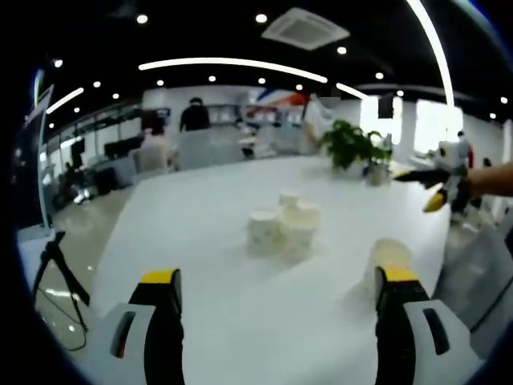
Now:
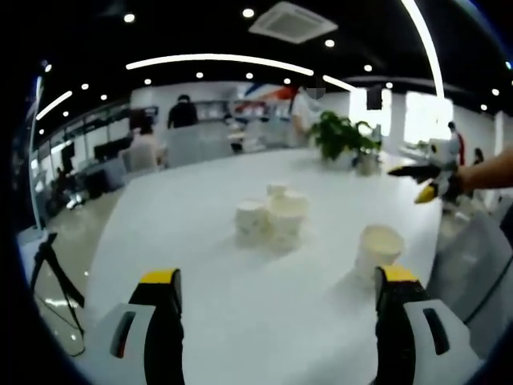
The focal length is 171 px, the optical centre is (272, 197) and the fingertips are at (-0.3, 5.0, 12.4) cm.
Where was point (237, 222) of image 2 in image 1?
[249, 231]
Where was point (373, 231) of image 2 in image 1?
[383, 244]
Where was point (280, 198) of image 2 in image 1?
[293, 209]
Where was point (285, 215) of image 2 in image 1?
[298, 227]
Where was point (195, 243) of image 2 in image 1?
[205, 249]
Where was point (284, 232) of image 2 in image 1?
[296, 242]
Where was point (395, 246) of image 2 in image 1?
[404, 260]
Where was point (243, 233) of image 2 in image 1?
[254, 242]
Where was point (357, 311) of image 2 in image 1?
[361, 322]
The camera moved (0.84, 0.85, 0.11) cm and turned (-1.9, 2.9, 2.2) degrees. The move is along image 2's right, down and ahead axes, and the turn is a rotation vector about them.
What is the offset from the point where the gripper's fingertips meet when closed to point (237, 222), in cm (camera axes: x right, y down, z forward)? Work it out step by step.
Match in image 1: (249, 231)
Lens distortion: small
Corrected for the turn = (249, 231) rotated by (1.9, -2.9, -2.2) degrees = (242, 226)
Disparity in x = 242 - 237 = 5 px, too small to triangulate
Depth by eye ≈ 32.2 cm
Right of the camera ≈ -6.8 cm
Down from the camera ≈ 4.9 cm
Offset = (right, down, depth) - fingertips = (-6.8, 4.9, 32.2) - (-0.3, 5.0, 12.4) = (-6.5, -0.1, 19.8) cm
Between the fingers? no
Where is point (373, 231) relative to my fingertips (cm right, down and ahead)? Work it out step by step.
Match in image 1: (383, 244)
Lens distortion: too large to triangulate
Depth by eye ≈ 22.6 cm
Right of the camera ≈ 15.5 cm
Down from the camera ≈ 5.2 cm
Offset = (right, down, depth) - fingertips = (15.5, 5.2, 22.6) - (-0.3, 5.0, 12.4) = (15.8, 0.2, 10.2) cm
Between the fingers? no
